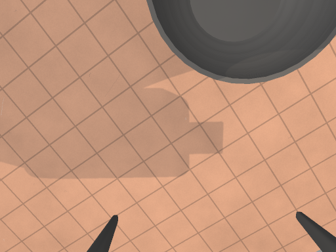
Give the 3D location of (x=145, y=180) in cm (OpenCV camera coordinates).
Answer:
(-1.9, 4.6, 19.6)

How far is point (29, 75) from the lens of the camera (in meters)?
0.177

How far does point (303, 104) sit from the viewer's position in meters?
0.180

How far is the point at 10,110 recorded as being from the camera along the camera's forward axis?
18.4 centimetres

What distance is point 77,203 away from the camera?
20.3cm

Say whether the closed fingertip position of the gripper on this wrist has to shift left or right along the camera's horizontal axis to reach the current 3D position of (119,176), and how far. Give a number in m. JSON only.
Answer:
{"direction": "left", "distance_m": 0.060}

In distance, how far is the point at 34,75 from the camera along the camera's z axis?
17.7 cm

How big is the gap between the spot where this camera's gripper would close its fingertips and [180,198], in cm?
9.4

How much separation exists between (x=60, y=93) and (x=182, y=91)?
0.311 feet

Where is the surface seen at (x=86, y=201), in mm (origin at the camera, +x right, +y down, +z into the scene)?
(-71, 66, 202)

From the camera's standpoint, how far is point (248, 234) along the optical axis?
208 mm

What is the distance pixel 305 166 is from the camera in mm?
192

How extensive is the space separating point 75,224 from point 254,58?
0.203 m

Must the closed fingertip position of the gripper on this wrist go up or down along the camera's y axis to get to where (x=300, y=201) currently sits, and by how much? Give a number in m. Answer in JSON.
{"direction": "down", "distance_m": 0.022}

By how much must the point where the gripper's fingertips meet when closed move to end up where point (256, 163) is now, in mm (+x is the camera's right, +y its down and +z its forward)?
(55, -11, 83)

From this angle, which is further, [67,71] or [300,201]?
[300,201]

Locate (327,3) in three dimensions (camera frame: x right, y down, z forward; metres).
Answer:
(0.097, -0.074, 0.140)

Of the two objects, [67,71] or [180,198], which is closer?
[67,71]

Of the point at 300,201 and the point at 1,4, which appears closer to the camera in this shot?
the point at 1,4

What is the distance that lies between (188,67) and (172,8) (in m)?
0.042

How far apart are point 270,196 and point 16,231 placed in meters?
0.229

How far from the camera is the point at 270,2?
0.523ft

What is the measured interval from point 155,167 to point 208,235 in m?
0.081

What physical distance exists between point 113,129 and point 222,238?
0.453ft

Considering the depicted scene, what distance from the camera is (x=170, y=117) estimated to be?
18.3 centimetres
